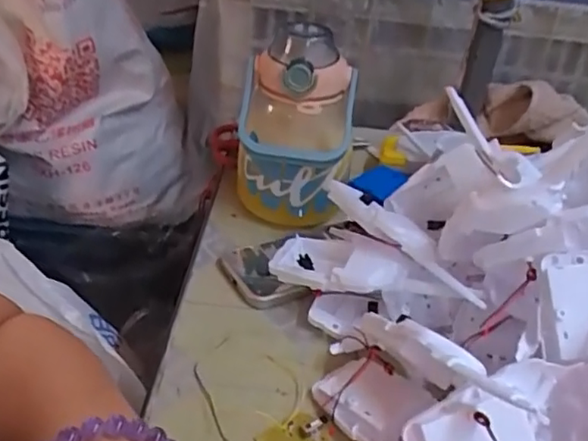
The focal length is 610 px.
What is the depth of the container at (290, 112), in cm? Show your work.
Endpoints: (304, 21), (286, 226)
Actual size ≈ 19.1 cm
Size in pixels = √((304 - 286)² + (226 - 21)²) = 206 px
Distance from the camera = focal length · actual size / size in pixels = 610 · 19.1 / 206 = 56.6 cm
